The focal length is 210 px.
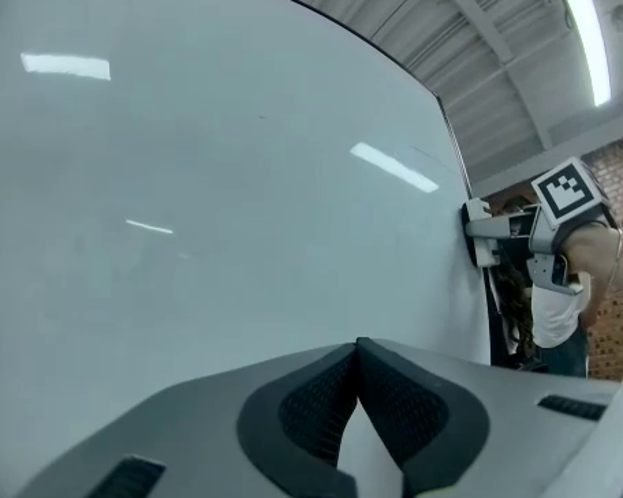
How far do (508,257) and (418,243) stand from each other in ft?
0.559

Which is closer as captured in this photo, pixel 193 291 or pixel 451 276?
pixel 193 291

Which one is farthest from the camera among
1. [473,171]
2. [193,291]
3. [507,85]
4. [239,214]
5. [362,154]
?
[473,171]

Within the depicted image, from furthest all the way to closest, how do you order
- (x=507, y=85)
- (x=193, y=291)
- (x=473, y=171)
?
1. (x=473, y=171)
2. (x=507, y=85)
3. (x=193, y=291)

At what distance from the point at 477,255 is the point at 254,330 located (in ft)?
0.992

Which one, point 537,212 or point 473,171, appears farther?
point 473,171

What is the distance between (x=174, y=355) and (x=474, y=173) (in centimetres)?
296.2

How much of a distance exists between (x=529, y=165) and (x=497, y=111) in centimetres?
69.6

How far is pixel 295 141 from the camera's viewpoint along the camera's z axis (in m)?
0.171

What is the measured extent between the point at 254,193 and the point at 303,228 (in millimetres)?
44

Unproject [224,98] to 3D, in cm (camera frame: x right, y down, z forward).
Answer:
(-7.9, -12.6, 15.1)

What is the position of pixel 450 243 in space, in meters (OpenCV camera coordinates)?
(0.187, -0.007, 0.240)

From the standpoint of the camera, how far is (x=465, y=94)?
100.6 centimetres

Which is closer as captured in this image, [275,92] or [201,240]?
[201,240]

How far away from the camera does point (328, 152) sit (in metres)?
0.184

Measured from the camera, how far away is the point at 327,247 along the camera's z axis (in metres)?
0.160

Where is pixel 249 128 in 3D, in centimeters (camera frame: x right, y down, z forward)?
(-5.4, -9.7, 15.5)

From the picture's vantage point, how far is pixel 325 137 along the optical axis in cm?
18.8

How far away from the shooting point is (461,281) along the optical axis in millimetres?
233

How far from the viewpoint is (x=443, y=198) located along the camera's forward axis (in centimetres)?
25.9

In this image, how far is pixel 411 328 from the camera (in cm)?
17.7

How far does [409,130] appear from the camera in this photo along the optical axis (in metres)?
0.266

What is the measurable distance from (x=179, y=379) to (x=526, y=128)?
2664 mm
